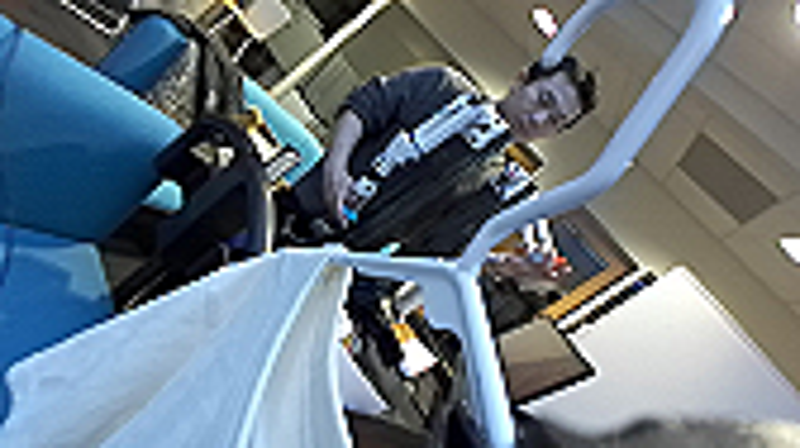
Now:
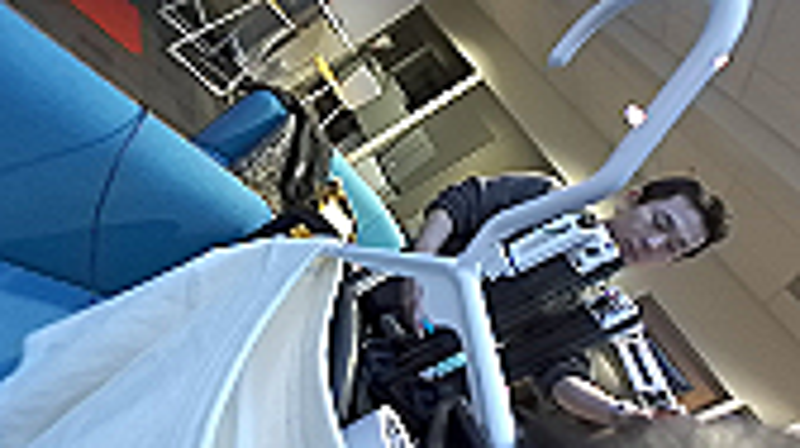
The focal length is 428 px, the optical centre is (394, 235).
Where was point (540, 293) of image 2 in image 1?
[443, 172]
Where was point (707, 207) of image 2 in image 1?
[581, 81]
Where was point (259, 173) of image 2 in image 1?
[169, 107]
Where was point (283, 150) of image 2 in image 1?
[189, 78]
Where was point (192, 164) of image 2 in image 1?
[86, 83]
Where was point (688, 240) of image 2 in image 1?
[566, 113]
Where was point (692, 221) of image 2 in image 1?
[570, 95]
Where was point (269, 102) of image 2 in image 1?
[164, 30]
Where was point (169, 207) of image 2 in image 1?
[72, 129]
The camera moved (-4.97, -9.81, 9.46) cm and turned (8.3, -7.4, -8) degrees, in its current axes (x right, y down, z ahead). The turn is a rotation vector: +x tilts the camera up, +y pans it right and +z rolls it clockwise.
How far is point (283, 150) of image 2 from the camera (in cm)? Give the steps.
In image 1: (189, 78)
Lens distortion: small
With the camera's turn undone = (189, 78) rotated by (-8.3, 7.4, 8) degrees = (278, 130)
Parallax in y = 130 − 150 = -20 px
Pixels from centre = 130 − 235 = -105 px
Depth = (focal length × move down − pixels from centre × move ahead) / parallax = (428 × (-9.81) − (-105) × 9.46) / (-20) = (-4198.68 − (-993.3)) / (-20) = -3205.38 / (-20) = 160.3 cm
